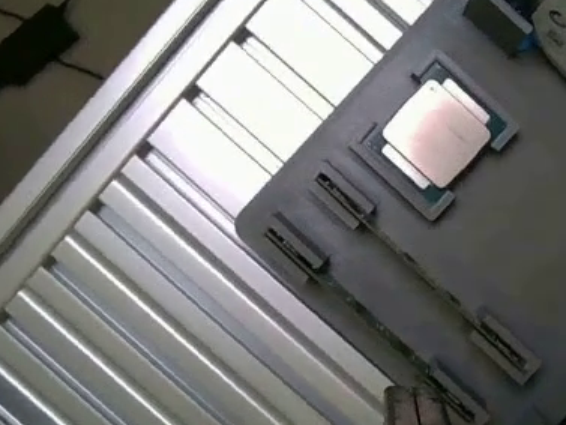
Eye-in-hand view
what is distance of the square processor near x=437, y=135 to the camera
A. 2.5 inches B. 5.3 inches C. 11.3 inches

C. 11.3 inches

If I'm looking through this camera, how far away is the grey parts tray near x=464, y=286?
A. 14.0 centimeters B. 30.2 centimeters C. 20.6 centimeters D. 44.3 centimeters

B. 30.2 centimeters

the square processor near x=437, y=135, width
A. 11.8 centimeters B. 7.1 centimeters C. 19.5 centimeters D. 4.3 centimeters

D. 4.3 centimeters

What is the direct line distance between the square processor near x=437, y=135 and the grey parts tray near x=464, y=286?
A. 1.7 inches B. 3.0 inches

B. 3.0 inches

